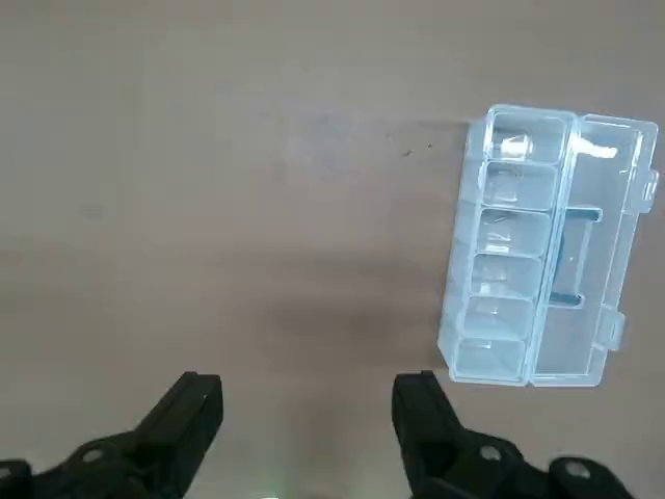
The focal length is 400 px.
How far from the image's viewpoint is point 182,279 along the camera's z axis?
1.989 ft

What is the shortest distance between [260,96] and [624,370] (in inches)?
27.99

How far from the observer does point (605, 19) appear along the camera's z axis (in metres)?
0.55

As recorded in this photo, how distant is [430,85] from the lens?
563mm

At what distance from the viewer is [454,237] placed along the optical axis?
59.2cm

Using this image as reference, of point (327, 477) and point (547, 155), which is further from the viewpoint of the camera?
point (327, 477)

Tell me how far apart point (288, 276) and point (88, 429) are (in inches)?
16.51

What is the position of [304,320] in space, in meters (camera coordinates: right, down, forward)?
(-0.047, 0.103, 0.621)

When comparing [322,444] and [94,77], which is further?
[322,444]

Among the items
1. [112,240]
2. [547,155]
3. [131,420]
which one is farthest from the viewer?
[131,420]

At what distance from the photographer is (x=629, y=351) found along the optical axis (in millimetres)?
639

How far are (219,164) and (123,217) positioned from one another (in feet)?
0.54

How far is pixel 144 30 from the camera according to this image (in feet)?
1.78

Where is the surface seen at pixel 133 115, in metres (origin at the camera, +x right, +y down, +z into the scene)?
(-0.286, -0.195, 0.564)

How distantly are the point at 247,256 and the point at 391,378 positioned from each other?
11.70 inches

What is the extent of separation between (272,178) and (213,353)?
11.35 inches

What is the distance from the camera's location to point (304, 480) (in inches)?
26.50

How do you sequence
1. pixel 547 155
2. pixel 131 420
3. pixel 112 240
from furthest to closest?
pixel 131 420
pixel 112 240
pixel 547 155

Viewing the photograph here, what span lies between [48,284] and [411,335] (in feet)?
1.84

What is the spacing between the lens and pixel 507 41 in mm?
553

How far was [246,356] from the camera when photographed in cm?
63.0

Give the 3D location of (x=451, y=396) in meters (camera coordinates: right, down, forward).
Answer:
(0.187, 0.231, 0.647)

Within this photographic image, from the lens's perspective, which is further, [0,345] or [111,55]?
[0,345]
